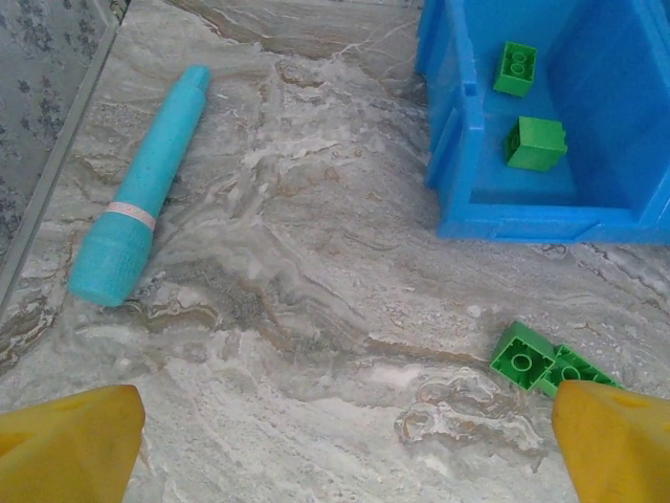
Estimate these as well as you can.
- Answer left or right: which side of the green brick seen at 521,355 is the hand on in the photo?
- left
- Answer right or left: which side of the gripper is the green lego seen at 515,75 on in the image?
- right
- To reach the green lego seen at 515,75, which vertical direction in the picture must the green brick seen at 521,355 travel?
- up
